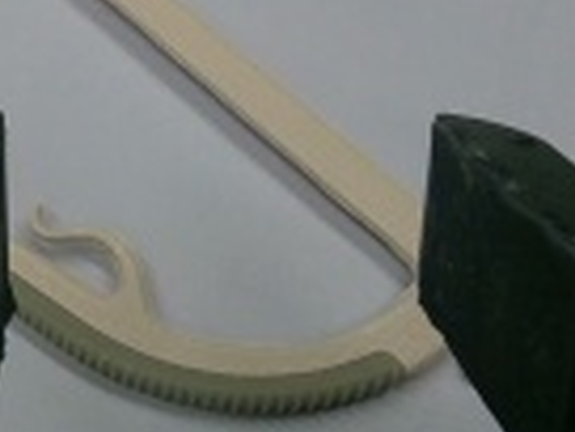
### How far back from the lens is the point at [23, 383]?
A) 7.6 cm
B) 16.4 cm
B)

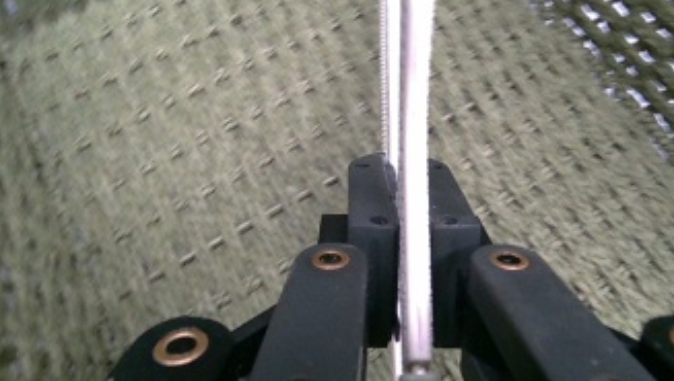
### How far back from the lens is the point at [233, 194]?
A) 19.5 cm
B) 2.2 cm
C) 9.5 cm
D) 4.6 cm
A)

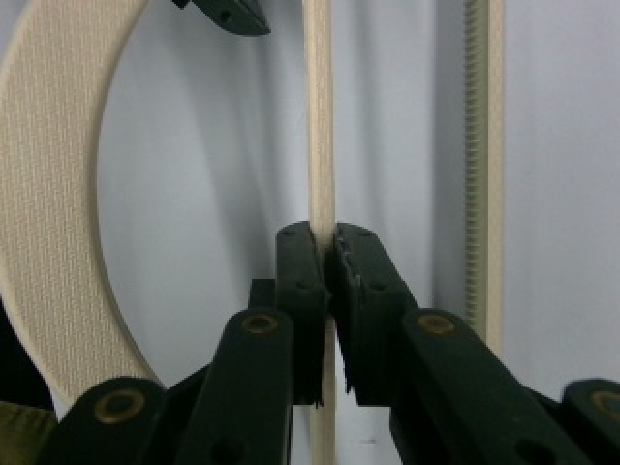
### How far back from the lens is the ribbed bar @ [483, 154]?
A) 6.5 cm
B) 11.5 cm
B)

